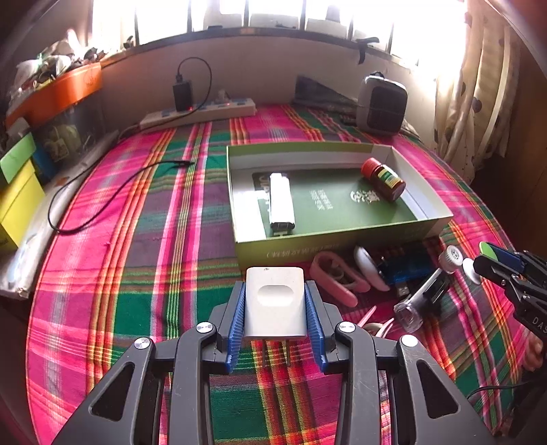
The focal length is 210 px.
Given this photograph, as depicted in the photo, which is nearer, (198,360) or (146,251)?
(198,360)

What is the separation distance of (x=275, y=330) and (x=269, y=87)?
21.82 inches

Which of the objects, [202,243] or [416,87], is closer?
[202,243]

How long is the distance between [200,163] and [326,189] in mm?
171

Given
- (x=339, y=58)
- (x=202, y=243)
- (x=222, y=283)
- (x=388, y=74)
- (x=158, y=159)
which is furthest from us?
(x=388, y=74)

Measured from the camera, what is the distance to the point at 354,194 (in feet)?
0.778

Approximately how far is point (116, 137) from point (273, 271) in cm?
54.2

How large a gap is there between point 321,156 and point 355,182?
0.184 ft

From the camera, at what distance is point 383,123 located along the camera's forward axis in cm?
36.8

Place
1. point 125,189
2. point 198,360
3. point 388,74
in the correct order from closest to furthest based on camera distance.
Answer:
point 198,360 → point 125,189 → point 388,74

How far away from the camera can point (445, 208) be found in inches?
7.45

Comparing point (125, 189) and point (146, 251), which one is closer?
point (146, 251)

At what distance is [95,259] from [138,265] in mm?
62

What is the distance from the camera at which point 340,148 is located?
0.259 m

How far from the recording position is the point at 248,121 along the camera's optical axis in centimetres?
38.5

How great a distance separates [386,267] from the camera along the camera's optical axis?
155 millimetres

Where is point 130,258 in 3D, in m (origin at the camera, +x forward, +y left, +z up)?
(0.166, 0.136, -0.024)

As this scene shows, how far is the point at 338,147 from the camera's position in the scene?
258mm

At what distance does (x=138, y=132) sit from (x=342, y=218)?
46.1cm

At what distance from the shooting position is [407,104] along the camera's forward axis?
0.509 metres

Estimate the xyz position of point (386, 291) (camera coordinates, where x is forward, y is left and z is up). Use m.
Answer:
(0.158, -0.098, -0.051)

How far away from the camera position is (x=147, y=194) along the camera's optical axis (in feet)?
0.738

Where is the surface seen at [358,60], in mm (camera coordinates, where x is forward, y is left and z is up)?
(405, -237, 480)
